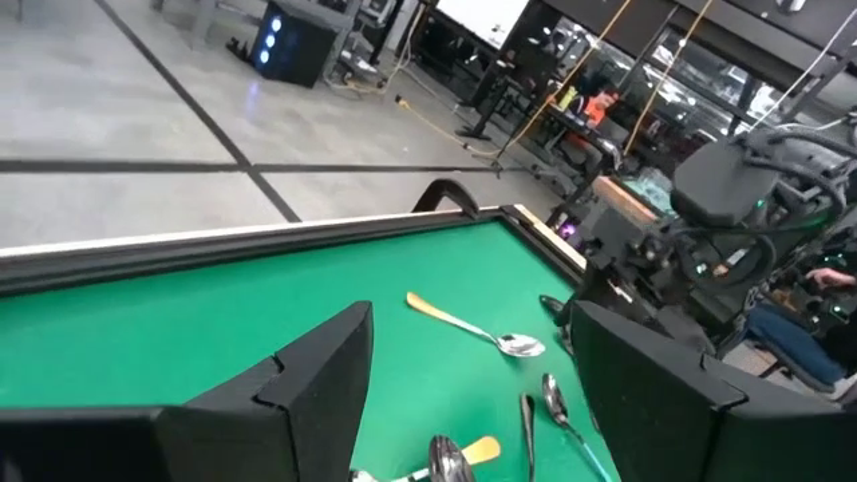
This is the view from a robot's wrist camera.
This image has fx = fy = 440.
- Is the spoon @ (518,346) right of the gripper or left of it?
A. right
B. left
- A. right
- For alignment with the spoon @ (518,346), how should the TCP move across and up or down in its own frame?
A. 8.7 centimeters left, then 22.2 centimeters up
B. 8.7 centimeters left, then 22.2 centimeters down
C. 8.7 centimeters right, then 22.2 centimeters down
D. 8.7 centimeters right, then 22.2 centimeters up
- C. 8.7 centimeters right, then 22.2 centimeters down
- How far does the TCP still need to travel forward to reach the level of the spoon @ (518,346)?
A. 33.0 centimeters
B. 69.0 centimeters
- A. 33.0 centimeters
